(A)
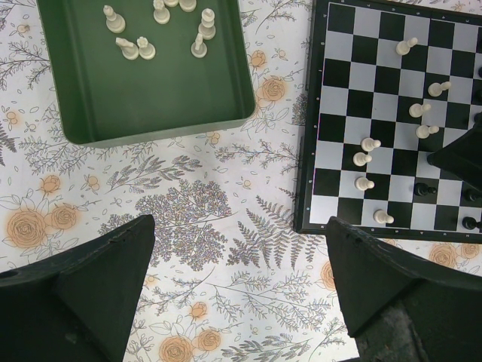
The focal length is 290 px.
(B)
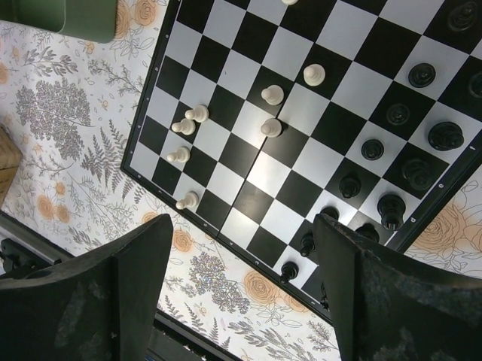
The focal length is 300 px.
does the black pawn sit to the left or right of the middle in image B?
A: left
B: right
B
